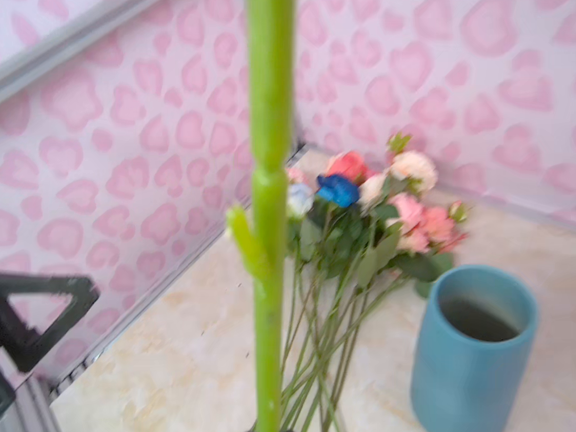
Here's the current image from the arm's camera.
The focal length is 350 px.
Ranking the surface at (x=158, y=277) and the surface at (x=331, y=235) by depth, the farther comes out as the surface at (x=158, y=277).
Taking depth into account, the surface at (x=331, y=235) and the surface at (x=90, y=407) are 46.9 centimeters apart.
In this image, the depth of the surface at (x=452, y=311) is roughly 31.7 centimeters.
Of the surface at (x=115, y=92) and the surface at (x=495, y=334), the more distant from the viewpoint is the surface at (x=115, y=92).
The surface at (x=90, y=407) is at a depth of 53.3 centimeters.
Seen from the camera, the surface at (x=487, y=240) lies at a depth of 56.3 centimeters.
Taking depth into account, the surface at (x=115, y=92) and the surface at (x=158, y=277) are 35.7 centimeters apart.
